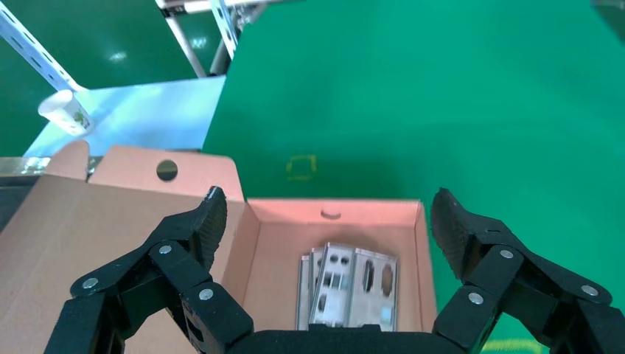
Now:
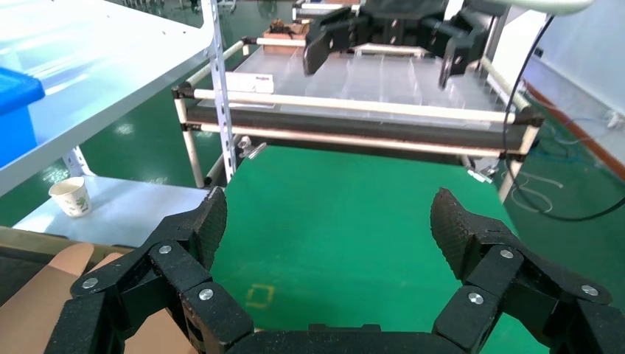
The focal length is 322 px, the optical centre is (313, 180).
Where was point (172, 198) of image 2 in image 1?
[176, 95]
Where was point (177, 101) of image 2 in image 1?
out of view
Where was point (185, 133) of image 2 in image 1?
[169, 20]
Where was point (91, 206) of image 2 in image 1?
[93, 121]
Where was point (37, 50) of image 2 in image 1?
out of view
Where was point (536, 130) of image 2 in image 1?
out of view
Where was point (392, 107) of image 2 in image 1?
out of view
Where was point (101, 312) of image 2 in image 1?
on the gripper
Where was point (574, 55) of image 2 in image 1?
out of view
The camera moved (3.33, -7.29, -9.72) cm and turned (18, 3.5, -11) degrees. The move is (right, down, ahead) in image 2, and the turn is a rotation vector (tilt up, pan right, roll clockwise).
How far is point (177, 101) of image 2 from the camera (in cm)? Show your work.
In image 1: out of view, so can't triangulate
Estimated depth: about 103.7 cm
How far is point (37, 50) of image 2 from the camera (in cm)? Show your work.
In image 1: out of view, so can't triangulate
Estimated depth: about 48.1 cm
